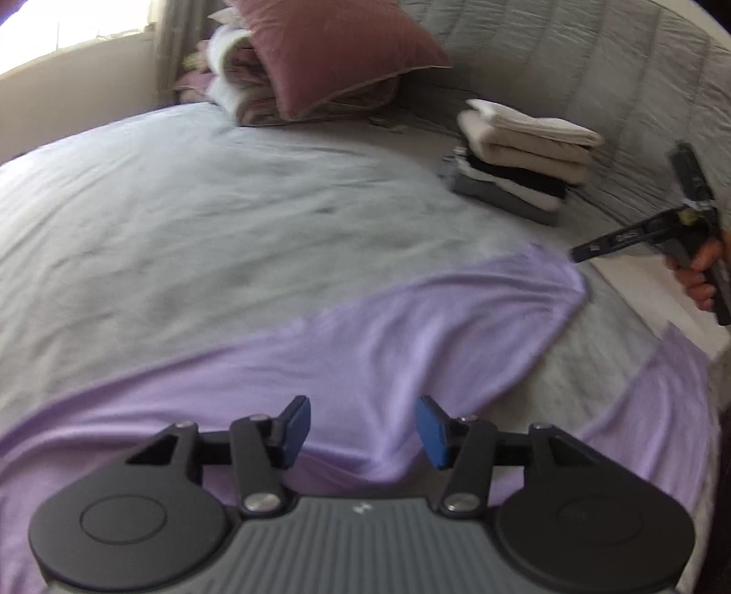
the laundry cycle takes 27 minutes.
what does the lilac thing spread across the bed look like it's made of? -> it looks like it's made of soft, thin fabric.
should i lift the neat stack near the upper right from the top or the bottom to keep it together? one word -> bottom
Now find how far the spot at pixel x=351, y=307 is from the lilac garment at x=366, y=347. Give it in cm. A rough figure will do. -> About 4 cm, straight-line.
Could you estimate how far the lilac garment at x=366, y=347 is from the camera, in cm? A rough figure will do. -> It's roughly 24 cm from the lens.
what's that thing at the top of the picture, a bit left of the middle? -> a mauve pillow
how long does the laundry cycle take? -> 27 minutes
